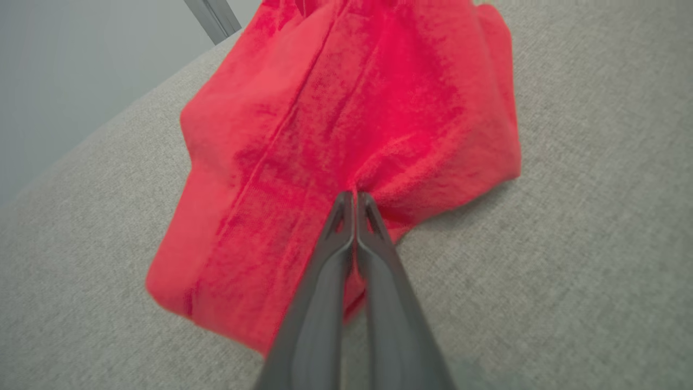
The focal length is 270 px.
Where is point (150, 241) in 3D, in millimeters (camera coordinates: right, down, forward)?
(-110, 31, 146)

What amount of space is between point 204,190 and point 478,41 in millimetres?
119

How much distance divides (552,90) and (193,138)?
0.178 meters

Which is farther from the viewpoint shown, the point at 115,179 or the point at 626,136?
the point at 115,179

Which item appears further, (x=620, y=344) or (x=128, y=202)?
(x=128, y=202)

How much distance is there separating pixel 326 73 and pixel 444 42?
0.157 feet

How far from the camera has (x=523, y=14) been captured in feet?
0.571

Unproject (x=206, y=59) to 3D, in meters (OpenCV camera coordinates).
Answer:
(-0.145, -0.133, 0.272)

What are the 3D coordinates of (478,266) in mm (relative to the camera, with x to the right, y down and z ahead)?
(53, 32, 103)

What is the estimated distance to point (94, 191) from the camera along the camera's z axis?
0.617 feet

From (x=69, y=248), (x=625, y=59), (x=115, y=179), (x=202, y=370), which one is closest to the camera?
(x=202, y=370)

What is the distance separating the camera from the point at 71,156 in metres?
0.247

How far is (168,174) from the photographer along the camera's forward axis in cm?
17.3

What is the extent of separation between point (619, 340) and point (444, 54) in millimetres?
121

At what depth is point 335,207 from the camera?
93mm

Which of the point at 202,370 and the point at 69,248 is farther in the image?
the point at 69,248

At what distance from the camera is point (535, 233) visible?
0.345 ft

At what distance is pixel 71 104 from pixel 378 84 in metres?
0.665

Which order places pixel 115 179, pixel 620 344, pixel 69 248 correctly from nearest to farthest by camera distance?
pixel 620 344 → pixel 69 248 → pixel 115 179

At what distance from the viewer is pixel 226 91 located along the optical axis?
0.399 feet

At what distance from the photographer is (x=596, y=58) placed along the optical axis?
0.143 metres

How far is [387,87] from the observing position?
11.0cm

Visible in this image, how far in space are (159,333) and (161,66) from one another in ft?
2.014
